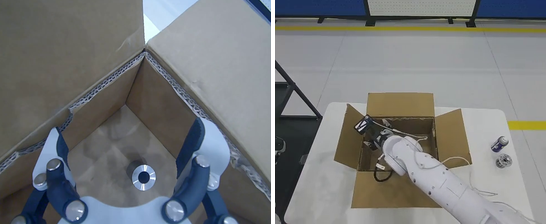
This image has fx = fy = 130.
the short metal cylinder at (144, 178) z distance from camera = 20.7 centimeters
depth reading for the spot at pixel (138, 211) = 5.7 centimeters
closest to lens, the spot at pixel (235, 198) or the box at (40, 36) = The box at (40, 36)
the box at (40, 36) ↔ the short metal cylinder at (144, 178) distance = 21.1 centimeters
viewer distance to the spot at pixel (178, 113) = 15.4 centimeters
